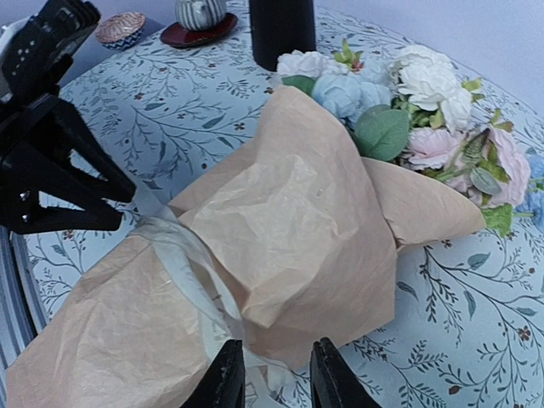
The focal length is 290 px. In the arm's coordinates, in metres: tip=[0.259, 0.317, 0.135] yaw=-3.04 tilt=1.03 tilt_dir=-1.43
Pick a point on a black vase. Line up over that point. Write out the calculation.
Black vase: at (282, 23)
Going straight down, the gripper lands at: (285, 358)
Gap right in the image: about 0.013 m
Gap up in the image: about 0.368 m
Image right, in the arm's axes = (cos(yaw), sin(yaw)) = (cos(-3.04), sin(-3.04)) = (-0.995, -0.101)
Image up, in the arm's axes = (-sin(yaw), cos(yaw)) = (0.101, -0.995)
Move = gap right * image right + gap up * image up = 0.013 * (-0.995, -0.101) + 0.368 * (0.101, -0.995) = (0.024, -0.367) m
New position = tip + move = (0.259, 0.317) + (0.024, -0.367) = (0.283, -0.050) m
Length of the move = sqrt(0.024^2 + (-0.367)^2) = 0.368 m
Lined up to begin with (within 0.02 m)? 0.368 >= 0.02, so no
